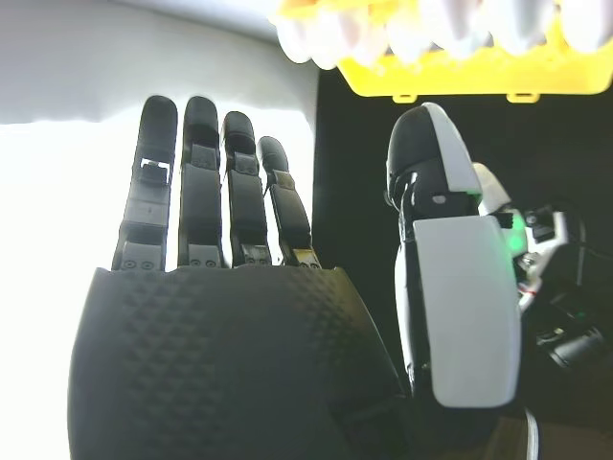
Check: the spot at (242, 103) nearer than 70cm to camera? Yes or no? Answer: yes
